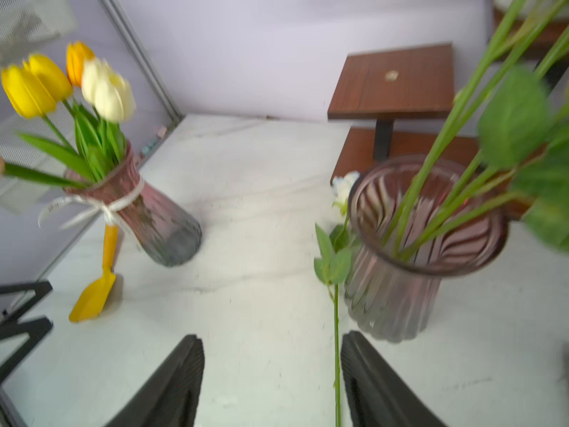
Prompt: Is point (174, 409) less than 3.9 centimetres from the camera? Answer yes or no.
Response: No

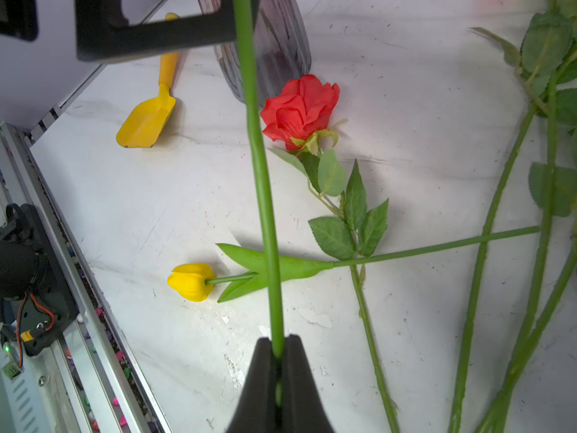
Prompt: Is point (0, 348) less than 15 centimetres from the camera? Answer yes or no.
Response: No

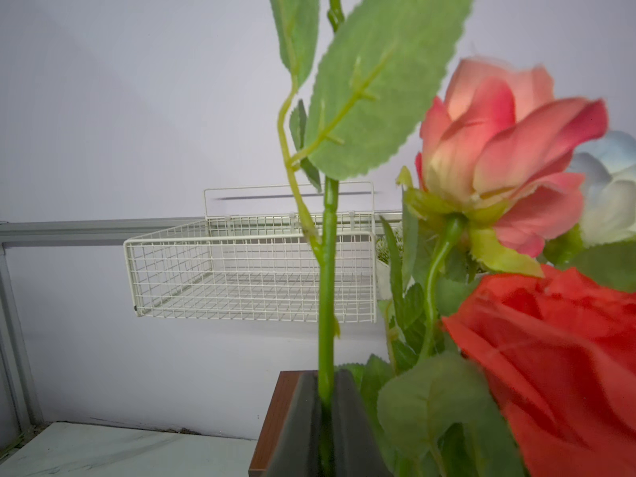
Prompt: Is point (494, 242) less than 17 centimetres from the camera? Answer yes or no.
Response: Yes

